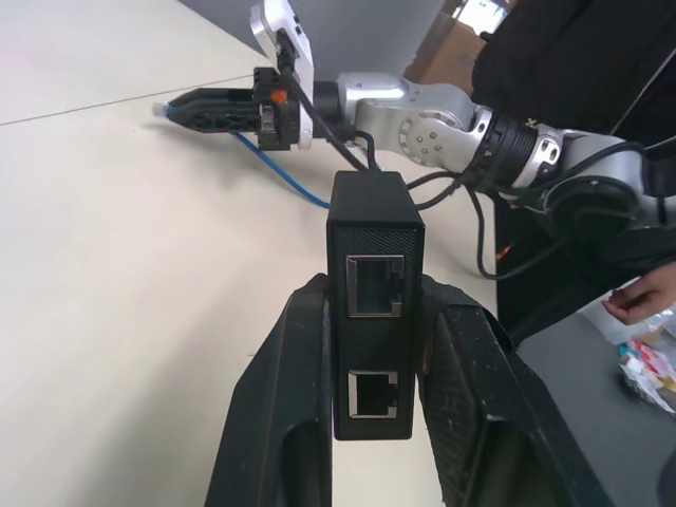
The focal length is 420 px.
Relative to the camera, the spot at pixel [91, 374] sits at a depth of 0.186 m.
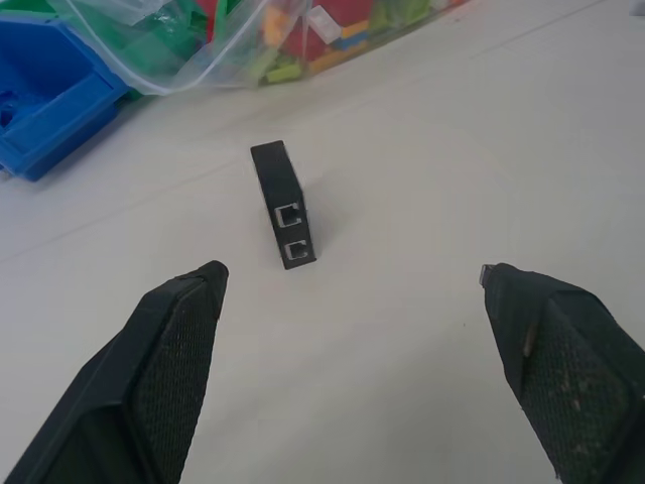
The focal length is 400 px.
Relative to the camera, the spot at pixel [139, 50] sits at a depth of 0.341 m.
